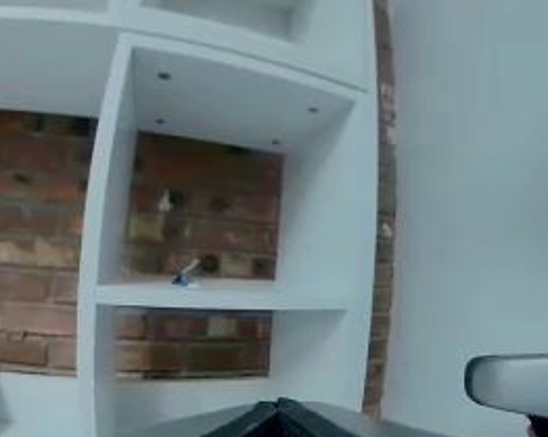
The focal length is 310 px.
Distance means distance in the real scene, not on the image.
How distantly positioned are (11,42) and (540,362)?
502 mm

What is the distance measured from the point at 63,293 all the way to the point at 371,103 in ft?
1.798

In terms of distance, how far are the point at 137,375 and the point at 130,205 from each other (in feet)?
0.995

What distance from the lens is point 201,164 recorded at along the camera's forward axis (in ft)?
1.895

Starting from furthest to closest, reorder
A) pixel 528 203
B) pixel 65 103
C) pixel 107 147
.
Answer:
pixel 528 203, pixel 65 103, pixel 107 147

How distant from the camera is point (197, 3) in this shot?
0.540m

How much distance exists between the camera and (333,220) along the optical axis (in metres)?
0.392

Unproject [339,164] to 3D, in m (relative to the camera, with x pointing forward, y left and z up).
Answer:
(0.390, -0.082, 0.068)

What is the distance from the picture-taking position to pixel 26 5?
42.2cm

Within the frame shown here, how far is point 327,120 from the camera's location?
0.413m

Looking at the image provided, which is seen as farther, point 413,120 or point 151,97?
point 413,120

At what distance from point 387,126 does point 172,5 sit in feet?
1.806

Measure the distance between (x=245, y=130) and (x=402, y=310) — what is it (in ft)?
1.721

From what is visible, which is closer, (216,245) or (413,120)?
(216,245)

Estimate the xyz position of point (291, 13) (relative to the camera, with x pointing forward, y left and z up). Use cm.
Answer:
(58.7, -3.8, 41.5)

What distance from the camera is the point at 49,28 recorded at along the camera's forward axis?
0.249m

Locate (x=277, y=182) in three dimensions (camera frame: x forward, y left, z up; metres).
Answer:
(0.631, -0.006, 0.071)

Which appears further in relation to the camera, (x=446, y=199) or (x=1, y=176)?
(x=446, y=199)

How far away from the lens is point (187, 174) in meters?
0.566

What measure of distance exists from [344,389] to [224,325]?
0.976ft

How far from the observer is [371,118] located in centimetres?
36.5

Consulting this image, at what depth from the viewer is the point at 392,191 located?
29.14 inches

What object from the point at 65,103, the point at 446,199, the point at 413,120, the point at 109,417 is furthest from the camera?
the point at 413,120
